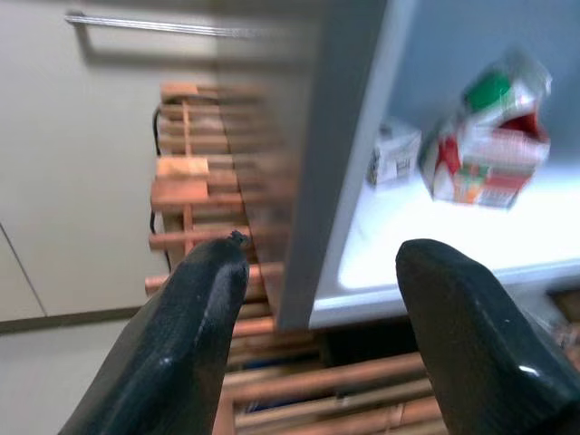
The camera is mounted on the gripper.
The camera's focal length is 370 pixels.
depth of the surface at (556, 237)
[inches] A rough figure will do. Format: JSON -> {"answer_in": 12}
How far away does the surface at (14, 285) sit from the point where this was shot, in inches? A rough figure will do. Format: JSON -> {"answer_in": 28}
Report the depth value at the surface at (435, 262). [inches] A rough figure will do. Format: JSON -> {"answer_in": 3}
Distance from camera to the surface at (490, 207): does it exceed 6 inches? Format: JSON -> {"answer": true}
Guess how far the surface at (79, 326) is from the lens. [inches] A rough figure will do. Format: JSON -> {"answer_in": 34}
